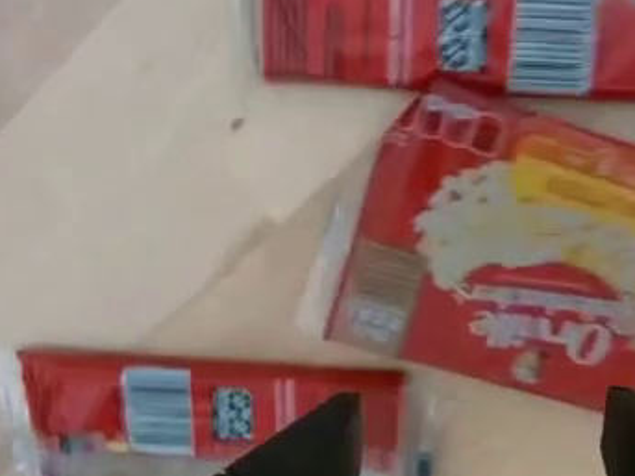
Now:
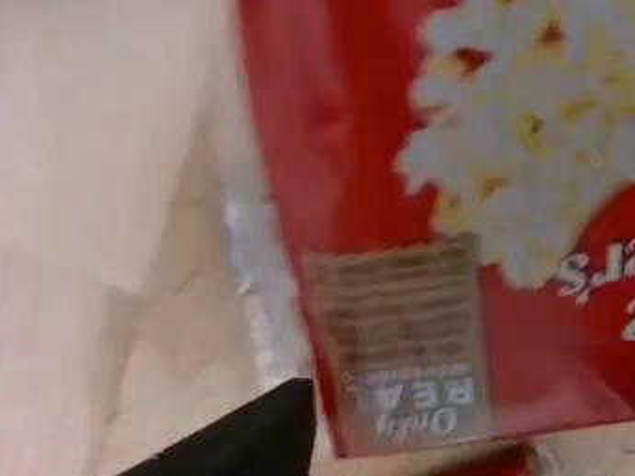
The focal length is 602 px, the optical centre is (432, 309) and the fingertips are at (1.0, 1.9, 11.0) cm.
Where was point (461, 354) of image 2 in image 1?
[402, 306]
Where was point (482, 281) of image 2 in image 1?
[423, 279]
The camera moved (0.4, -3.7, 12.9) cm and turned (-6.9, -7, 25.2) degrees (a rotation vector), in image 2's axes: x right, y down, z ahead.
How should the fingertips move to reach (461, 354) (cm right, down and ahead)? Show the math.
In image 1: (402, 306)
Lens distortion: small
Without the rotation = (402, 306) rotated by (6.9, 7, -25.2) degrees = (459, 232)
Shift in y = 232 - 354 = -122 px
Pixels from centre = 232 - 309 = -77 px
Depth = (focal length × move down - pixels from centre × move ahead) / shift = (602 × (-3.7) - (-77) × 12.9) / (-122) = (-2227.4 - (-993.3)) / (-122) = -1234.1 / (-122) = 10.1 cm
Right of the camera = (x - centre x) × depth / focal length = (461 - 432) × 10.1 / 602 = 0.5 cm
Down from the camera = (y - centre y) × depth / focal length = (354 - 309) × 10.1 / 602 = 0.8 cm
From the fingertips = (right, down, depth) - fingertips = (0.5, 0.8, 10.1) - (1.0, 1.9, 11.0) = (-0.5, -1.1, -0.9) cm
Between the fingers? maybe
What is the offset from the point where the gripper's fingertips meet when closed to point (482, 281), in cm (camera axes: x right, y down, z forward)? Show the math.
In image 1: (423, 279)
Lens distortion: small
Without the rotation = (423, 279) rotated by (6.9, 7, -25.2) degrees = (467, 198)
Shift in y = 198 - 281 = -83 px
Pixels from centre = 198 - 309 = -111 px
Depth = (focal length × move down - pixels from centre × move ahead) / shift = (602 × (-3.7) - (-111) × 12.9) / (-83) = (-2227.4 - (-1431.9)) / (-83) = -795.5 / (-83) = 9.6 cm
Right of the camera = (x - centre x) × depth / focal length = (482 - 432) × 9.6 / 602 = 0.8 cm
Down from the camera = (y - centre y) × depth / focal length = (281 - 309) × 9.6 / 602 = -0.4 cm
From the fingertips = (right, down, depth) - fingertips = (0.8, -0.4, 9.6) - (1.0, 1.9, 11.0) = (-0.2, -2.3, -1.4) cm
Between the fingers? no
